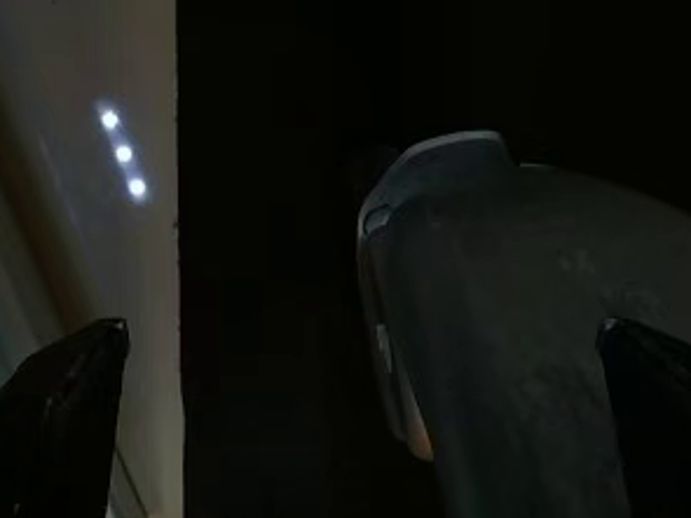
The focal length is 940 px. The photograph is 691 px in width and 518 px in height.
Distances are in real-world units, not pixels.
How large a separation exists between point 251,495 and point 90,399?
56.1 centimetres

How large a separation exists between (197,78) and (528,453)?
18.45 inches

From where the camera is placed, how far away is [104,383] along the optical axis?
0.100 m

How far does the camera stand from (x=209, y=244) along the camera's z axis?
584 mm

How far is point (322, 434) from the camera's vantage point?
2.055 ft

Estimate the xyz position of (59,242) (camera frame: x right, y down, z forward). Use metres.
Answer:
(-0.174, -0.010, 0.567)

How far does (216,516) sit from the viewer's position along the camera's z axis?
0.634m

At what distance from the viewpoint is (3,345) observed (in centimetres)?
51.0

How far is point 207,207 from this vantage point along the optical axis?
579mm

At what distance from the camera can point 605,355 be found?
0.355 feet

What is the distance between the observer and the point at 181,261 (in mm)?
582

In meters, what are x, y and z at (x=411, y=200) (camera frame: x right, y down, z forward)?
(0.022, -0.019, 0.307)

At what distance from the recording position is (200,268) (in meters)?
0.586

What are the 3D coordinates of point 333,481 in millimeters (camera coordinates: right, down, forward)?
(-7, 150, 638)
